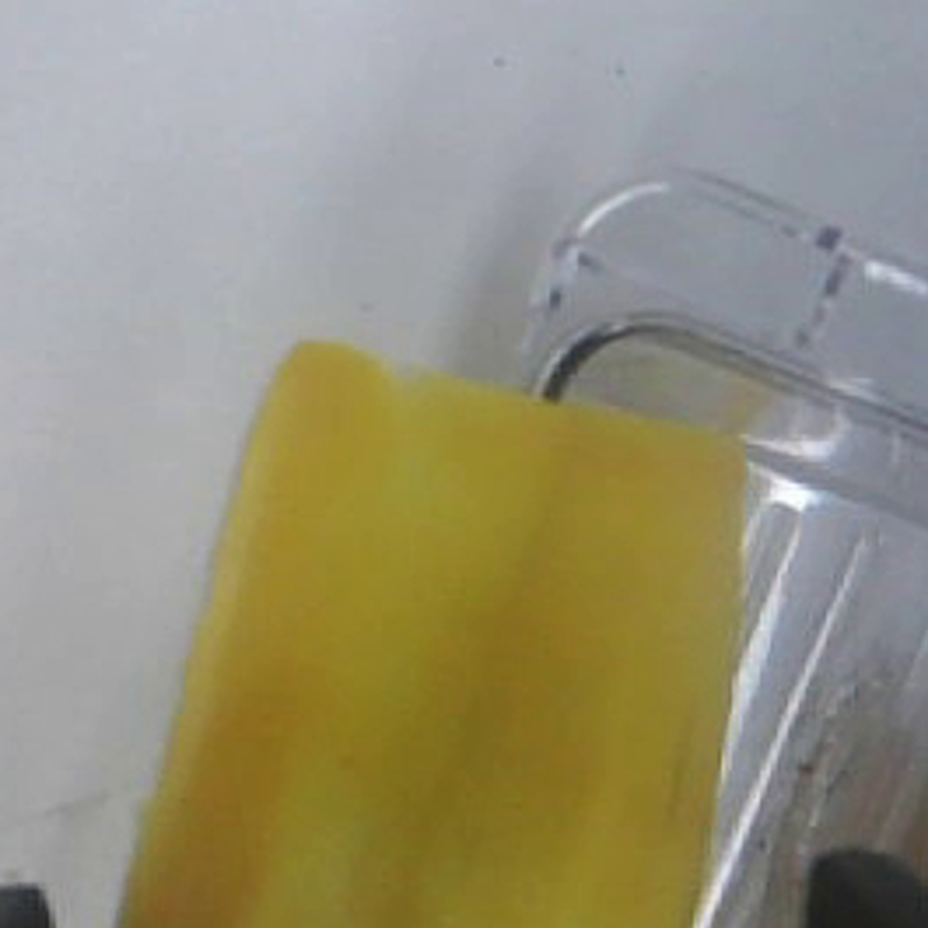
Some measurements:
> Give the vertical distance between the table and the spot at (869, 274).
0.000 m
